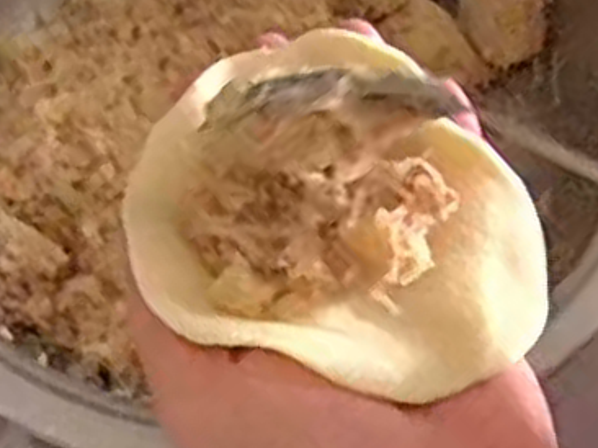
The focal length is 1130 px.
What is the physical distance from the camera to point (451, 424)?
268mm

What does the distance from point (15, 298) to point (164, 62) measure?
0.118m

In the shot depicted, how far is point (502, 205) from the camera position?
30.5 centimetres

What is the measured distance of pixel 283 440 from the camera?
262 mm

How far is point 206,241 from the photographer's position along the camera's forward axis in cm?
29.2

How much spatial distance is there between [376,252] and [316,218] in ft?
0.057

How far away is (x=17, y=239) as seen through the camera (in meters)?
0.429

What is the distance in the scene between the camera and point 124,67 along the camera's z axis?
0.464m

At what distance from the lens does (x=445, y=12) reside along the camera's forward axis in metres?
0.506

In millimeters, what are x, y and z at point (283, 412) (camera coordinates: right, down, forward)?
(-4, 43, 264)

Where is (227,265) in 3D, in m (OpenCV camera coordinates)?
(-0.018, 0.010, 0.287)

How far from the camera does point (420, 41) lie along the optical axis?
1.662ft

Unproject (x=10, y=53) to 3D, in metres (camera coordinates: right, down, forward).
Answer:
(-0.124, -0.074, 0.482)

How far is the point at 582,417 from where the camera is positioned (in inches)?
18.37

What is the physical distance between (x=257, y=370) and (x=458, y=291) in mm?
60
